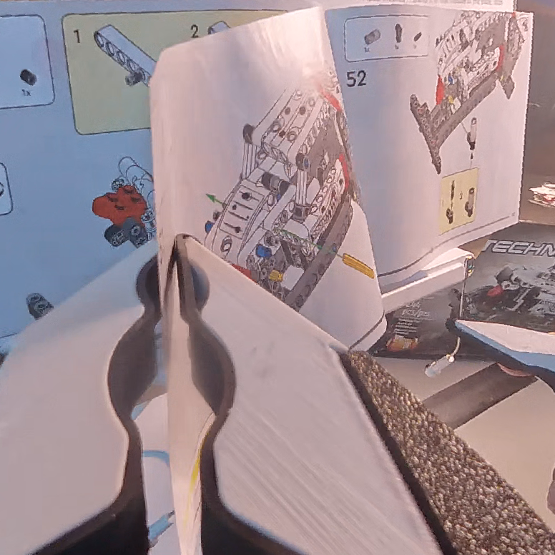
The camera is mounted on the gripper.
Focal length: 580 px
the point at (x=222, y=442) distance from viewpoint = 7.8cm
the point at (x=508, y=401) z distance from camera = 52.7cm
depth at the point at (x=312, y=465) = 7.7cm
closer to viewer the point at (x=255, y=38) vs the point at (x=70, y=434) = The point at (x=70, y=434)
